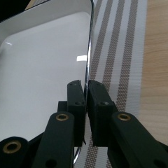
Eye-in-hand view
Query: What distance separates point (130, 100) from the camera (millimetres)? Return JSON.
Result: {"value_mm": 182}
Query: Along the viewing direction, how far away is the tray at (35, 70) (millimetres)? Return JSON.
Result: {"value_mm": 179}
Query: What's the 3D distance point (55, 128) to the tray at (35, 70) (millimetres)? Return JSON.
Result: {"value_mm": 130}
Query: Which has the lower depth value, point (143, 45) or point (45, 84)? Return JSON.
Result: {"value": "point (45, 84)"}
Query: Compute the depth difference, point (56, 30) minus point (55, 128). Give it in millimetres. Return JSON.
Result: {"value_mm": 125}
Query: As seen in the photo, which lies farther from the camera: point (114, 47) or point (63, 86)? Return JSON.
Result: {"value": "point (114, 47)"}
